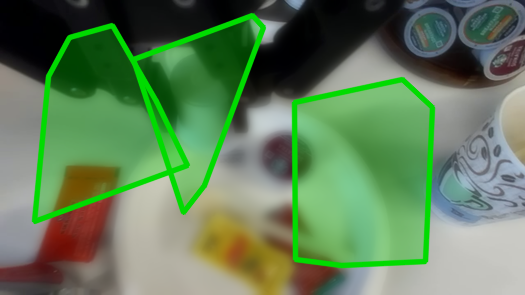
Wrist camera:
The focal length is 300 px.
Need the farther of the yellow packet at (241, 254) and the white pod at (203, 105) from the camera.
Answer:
The yellow packet
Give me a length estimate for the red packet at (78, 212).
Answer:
8.3 cm
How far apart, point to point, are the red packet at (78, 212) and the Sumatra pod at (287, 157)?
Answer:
18.8 cm
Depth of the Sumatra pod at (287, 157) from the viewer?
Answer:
24.6 cm
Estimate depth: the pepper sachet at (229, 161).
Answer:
29.0 cm
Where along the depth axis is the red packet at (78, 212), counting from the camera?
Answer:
26.2 cm
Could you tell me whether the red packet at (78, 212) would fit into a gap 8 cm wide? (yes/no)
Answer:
Yes
